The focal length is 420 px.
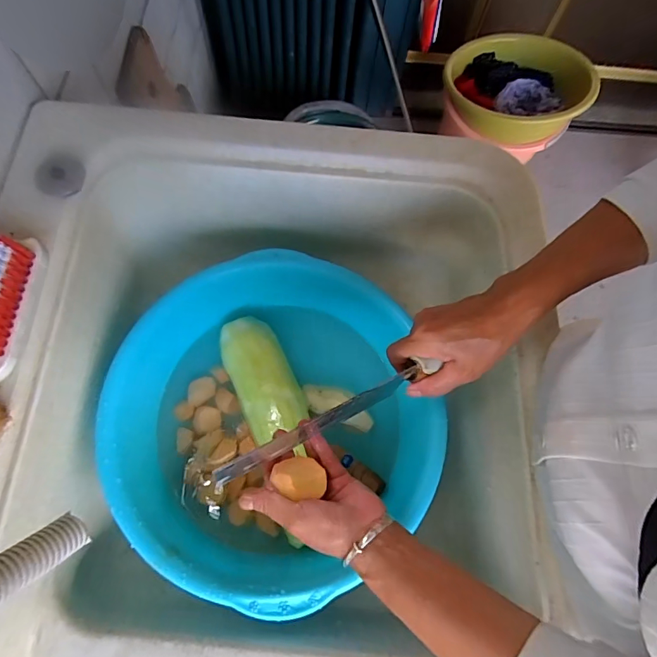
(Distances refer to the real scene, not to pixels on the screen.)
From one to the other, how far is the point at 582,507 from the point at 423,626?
139mm

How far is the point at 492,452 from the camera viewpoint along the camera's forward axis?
1.451 ft

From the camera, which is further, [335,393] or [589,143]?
[589,143]

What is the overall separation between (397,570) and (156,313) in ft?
1.187

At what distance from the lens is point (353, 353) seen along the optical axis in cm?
56.9

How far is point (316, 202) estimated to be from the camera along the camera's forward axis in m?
0.522

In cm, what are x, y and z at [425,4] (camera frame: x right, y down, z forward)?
(24.2, -81.1, 104.6)

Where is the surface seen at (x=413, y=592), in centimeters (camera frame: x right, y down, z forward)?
(6.1, 18.9, 30.4)

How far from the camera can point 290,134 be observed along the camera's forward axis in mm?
481

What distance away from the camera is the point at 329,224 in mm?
559

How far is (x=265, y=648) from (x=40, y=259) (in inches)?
16.39

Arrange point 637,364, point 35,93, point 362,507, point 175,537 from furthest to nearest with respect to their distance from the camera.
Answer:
point 35,93 > point 175,537 > point 362,507 > point 637,364

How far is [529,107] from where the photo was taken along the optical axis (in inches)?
43.94

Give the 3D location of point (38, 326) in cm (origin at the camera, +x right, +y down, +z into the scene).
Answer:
(-27.1, -0.2, 39.3)

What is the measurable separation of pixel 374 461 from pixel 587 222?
34.8cm

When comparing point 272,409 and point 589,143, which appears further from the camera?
point 589,143

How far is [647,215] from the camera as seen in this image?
340 millimetres

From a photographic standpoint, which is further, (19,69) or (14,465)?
(19,69)

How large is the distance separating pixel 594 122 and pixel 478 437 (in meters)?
1.562

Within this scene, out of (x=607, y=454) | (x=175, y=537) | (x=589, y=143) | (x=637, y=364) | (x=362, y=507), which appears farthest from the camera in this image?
(x=589, y=143)

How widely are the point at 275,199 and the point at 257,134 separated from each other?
0.248ft

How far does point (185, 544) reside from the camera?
0.429 meters

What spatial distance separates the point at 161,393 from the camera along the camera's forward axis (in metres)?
0.519
